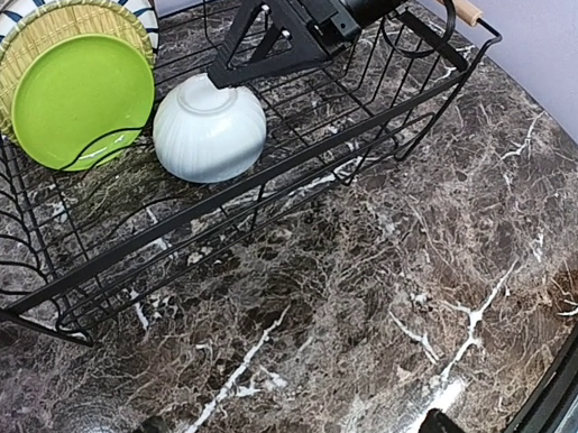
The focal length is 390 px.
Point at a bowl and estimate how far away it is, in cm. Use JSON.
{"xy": [210, 129], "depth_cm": 33.1}
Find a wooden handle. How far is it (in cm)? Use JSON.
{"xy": [469, 14], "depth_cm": 28.1}
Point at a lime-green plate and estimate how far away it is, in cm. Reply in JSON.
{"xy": [88, 89], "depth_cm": 32.6}
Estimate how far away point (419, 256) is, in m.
0.387
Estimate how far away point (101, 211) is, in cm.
36.5
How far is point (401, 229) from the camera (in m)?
0.399
